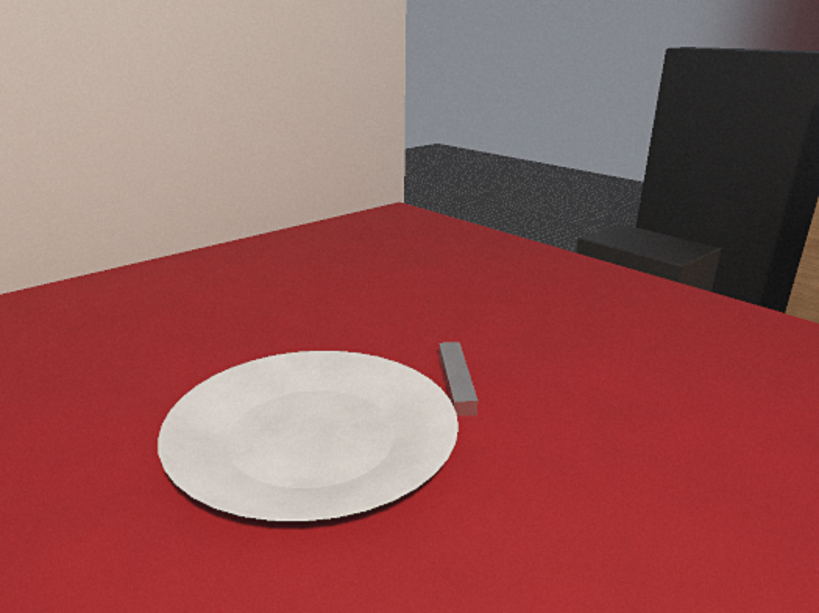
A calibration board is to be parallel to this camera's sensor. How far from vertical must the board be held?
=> about 24 deg
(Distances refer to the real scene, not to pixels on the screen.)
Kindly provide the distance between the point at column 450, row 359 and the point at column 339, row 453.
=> about 17 cm
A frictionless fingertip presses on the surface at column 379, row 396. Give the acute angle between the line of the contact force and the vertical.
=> about 18 deg
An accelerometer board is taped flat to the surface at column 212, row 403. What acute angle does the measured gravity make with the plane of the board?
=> about 73 deg
